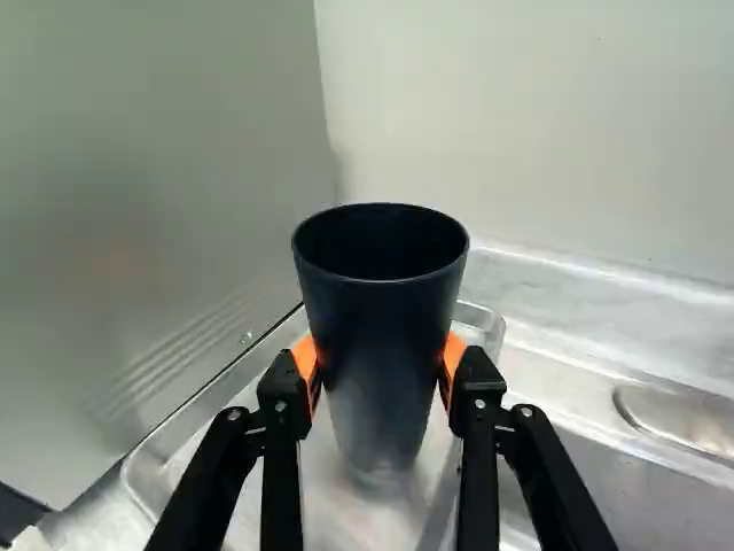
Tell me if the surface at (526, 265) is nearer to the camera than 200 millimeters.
no
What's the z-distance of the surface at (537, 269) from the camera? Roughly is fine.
32 centimeters
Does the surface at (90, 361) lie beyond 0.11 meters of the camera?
yes
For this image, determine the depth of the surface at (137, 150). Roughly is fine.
17 centimeters
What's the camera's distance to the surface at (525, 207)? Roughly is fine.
31 centimeters
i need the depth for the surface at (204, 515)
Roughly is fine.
9 centimeters
